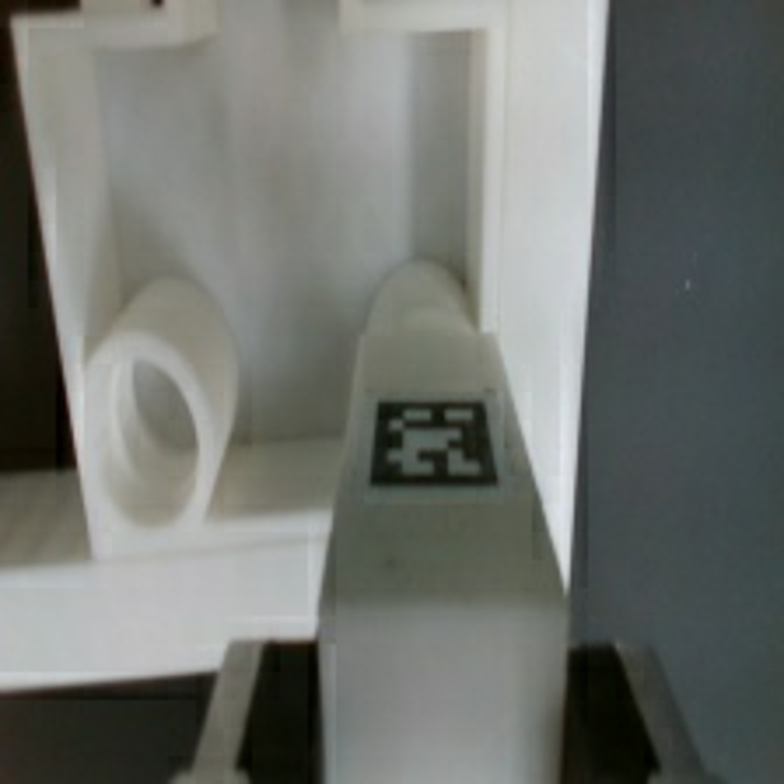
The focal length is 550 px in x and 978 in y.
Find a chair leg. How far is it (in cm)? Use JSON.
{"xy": [432, 456], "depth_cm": 8.4}
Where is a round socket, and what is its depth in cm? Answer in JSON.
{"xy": [148, 414], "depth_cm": 16.2}
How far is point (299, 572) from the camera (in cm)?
14.7
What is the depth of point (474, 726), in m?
0.07
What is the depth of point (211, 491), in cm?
14.7
